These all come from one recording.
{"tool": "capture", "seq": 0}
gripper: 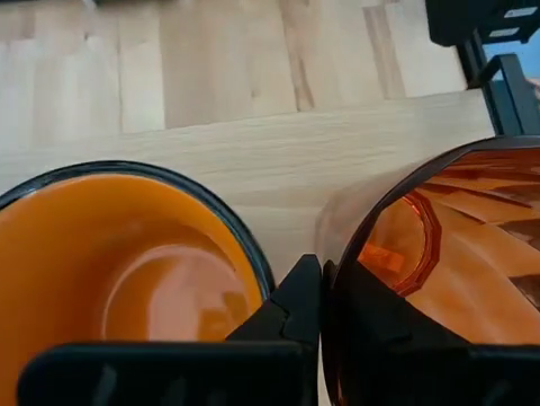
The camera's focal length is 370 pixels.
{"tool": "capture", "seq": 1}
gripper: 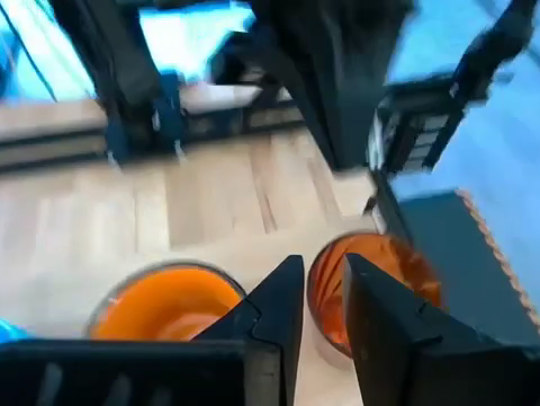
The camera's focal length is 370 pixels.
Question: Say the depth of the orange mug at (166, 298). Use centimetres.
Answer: ~28.8 centimeters

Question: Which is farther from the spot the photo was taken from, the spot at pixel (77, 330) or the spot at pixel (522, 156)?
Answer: The spot at pixel (522, 156)

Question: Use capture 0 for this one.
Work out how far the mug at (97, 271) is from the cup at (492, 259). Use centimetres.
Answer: ~17.0 centimeters

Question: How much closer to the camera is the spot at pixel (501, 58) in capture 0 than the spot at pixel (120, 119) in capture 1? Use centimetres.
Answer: 37.7 centimeters

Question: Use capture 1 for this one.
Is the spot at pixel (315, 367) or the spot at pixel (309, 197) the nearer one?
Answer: The spot at pixel (315, 367)

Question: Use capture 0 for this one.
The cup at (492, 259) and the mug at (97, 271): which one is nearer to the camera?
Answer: The cup

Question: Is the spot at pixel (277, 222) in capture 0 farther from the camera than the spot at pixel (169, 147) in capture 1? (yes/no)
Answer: No

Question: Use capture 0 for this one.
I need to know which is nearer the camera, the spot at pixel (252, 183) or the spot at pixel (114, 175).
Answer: The spot at pixel (114, 175)

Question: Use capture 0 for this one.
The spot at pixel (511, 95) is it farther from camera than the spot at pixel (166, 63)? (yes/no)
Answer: No

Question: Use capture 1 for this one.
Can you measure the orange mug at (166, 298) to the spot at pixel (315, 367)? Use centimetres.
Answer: ~14.3 centimeters

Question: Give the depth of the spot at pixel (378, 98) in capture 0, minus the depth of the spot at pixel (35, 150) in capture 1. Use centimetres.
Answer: -22.8 centimeters

